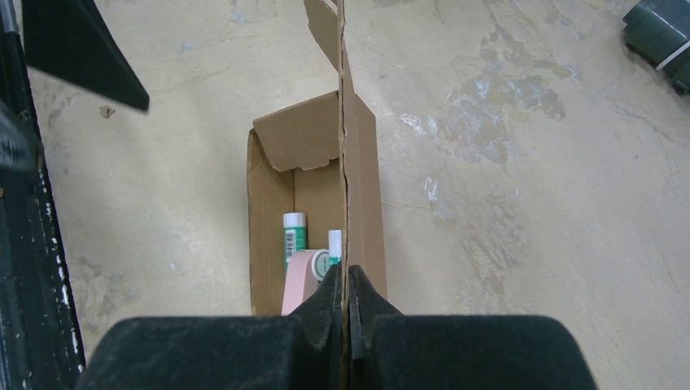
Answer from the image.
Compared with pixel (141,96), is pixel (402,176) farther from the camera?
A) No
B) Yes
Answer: B)
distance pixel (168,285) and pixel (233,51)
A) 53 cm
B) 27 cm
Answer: B)
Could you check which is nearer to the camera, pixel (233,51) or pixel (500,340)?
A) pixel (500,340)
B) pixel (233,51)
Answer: A)
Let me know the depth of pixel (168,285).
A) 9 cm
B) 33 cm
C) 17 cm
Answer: B)
